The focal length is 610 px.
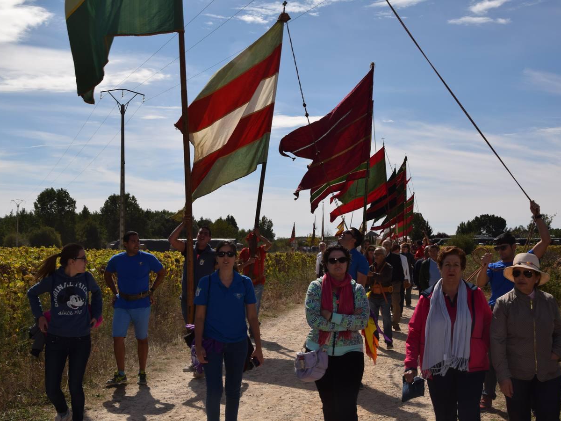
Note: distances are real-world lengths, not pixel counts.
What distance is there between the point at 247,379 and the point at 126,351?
7.84 ft

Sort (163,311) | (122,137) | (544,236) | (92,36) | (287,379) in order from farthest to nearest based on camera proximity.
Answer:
(122,137)
(163,311)
(287,379)
(92,36)
(544,236)

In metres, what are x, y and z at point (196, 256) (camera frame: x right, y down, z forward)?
(-1.17, 0.64, 8.53)

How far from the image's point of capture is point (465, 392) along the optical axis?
15.4 feet

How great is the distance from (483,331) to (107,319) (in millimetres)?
8116

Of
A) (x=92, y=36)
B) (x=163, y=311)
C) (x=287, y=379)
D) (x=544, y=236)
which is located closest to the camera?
(x=544, y=236)

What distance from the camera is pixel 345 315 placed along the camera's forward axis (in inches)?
202

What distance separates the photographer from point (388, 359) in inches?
385

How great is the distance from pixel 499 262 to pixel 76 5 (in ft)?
17.9

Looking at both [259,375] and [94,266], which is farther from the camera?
[94,266]

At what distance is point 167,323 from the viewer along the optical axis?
11.9 m

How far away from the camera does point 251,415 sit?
6.84m

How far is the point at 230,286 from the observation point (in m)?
5.57

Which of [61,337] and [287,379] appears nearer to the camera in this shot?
[61,337]

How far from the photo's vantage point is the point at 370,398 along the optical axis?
24.7ft

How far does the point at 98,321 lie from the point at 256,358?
178 centimetres

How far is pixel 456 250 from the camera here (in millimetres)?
4979

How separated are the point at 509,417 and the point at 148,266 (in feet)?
15.6

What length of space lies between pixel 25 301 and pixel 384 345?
19.9ft

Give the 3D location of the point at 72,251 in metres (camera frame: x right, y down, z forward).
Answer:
(-2.04, 0.40, 5.98)

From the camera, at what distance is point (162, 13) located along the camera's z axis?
7078mm

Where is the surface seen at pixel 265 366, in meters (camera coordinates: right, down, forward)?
(-0.23, 2.39, 9.45)

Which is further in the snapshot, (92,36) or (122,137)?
(122,137)
